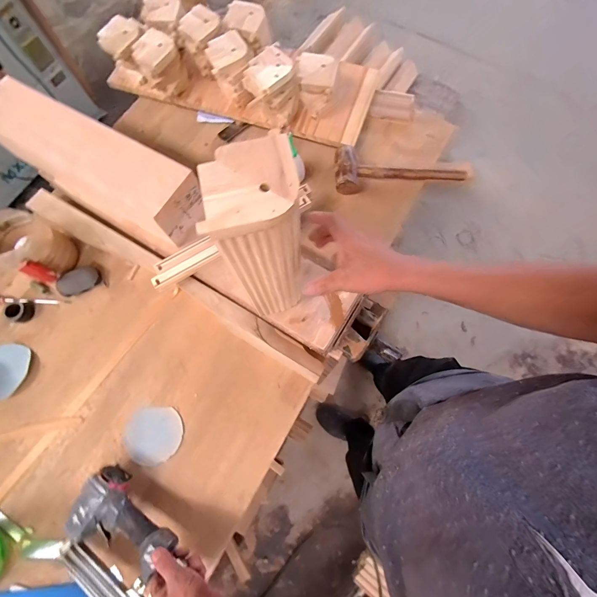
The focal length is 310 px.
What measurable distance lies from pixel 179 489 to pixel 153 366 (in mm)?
245

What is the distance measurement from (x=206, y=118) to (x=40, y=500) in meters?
0.94

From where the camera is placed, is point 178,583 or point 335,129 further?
point 335,129

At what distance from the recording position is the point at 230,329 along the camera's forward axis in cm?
65.4

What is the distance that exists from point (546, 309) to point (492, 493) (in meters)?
0.21

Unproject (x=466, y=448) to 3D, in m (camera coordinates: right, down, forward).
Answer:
(0.155, 0.138, 0.285)

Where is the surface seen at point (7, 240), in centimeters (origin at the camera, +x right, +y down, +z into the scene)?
(-62.2, -12.4, 66.1)

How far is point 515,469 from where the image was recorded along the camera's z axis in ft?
0.80

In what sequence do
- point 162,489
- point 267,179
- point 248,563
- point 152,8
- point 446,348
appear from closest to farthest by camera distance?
1. point 267,179
2. point 162,489
3. point 152,8
4. point 248,563
5. point 446,348

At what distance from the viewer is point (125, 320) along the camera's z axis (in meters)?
0.70

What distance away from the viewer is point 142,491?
589mm

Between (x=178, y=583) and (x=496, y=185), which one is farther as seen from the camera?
(x=496, y=185)

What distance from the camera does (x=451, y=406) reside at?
0.36 meters

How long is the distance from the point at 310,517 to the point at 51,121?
4.825 feet

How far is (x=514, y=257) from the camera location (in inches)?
64.50

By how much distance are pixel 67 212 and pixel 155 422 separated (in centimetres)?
52.8

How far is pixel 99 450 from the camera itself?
615mm

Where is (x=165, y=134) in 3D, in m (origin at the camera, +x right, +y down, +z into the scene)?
(-0.359, -0.442, 0.835)

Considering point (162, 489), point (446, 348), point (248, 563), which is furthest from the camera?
point (446, 348)

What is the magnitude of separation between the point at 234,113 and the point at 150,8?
1.046 ft

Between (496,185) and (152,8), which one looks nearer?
(152,8)

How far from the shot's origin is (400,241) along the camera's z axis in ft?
5.14

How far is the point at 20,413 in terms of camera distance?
0.63 m
